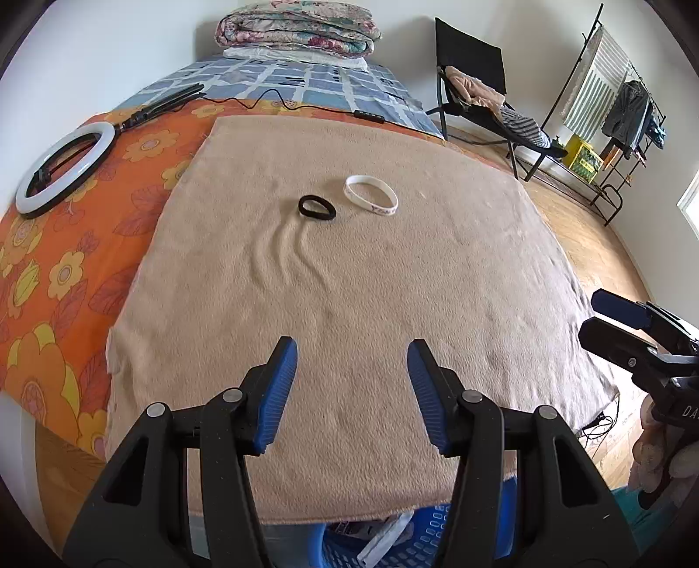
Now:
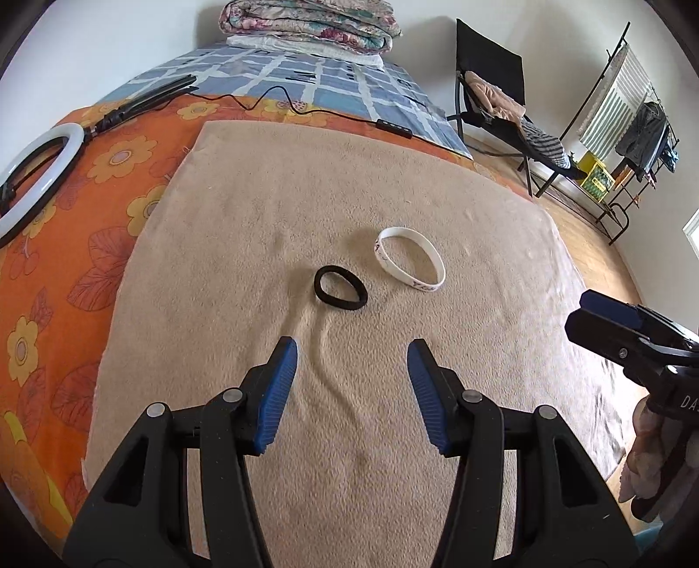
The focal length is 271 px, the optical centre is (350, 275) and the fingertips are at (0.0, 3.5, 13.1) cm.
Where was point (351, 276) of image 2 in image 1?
[325, 202]
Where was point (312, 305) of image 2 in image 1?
[296, 217]
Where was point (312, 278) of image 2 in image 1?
[297, 203]
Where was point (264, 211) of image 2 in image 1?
[264, 168]
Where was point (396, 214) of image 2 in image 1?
[362, 170]
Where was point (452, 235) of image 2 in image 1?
[410, 184]
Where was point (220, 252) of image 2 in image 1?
[234, 191]
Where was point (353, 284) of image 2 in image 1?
[326, 207]
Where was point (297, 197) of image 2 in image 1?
[288, 161]
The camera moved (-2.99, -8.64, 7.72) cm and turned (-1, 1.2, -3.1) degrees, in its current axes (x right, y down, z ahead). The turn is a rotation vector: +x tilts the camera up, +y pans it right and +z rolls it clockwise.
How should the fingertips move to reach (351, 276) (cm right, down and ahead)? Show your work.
Same point in image 1: (325, 202)
Lens distortion: small
With the camera's turn undone = (325, 202) rotated by (1, -1.2, 3.1) degrees = (323, 195)
Parallax in y = 195 - 276 = -81 px
Pixels from centre = 195 - 275 = -80 px
Depth = (focal length * move down - pixels from centre * move ahead) / parallax = (271 * (-8.64) - (-80) * 7.72) / (-81) = (-2341.44 - (-617.6)) / (-81) = -1723.84 / (-81) = 21.3 cm
Right of the camera = (x - centre x) * depth / focal length = (351 - 350) * 21.3 / 271 = 0.1 cm
Down from the camera = (y - centre y) * depth / focal length = (276 - 275) * 21.3 / 271 = 0.1 cm
From the fingertips = (right, down, depth) - fingertips = (0.1, 0.1, 21.3) - (0.0, 3.5, 13.1) = (0.1, -3.4, 8.2) cm
Between the fingers? no
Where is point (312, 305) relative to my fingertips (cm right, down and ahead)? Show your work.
Same point in image 1: (296, 217)
Lens distortion: small
With the camera's turn undone = (296, 217) rotated by (1, -1.2, 3.1) degrees = (293, 209)
Parallax in y = 209 - 305 = -96 px
Pixels from centre = 209 - 275 = -66 px
Depth = (focal length * move down - pixels from centre * move ahead) / parallax = (271 * (-8.64) - (-66) * 7.72) / (-96) = (-2341.44 - (-509.52)) / (-96) = -1831.92 / (-96) = 19.1 cm
Right of the camera = (x - centre x) * depth / focal length = (312 - 350) * 19.1 / 271 = -2.7 cm
Down from the camera = (y - centre y) * depth / focal length = (305 - 275) * 19.1 / 271 = 2.1 cm
From the fingertips = (right, down, depth) - fingertips = (-2.7, 2.1, 19.1) - (0.0, 3.5, 13.1) = (-2.7, -1.4, 6.0) cm
Between the fingers? no
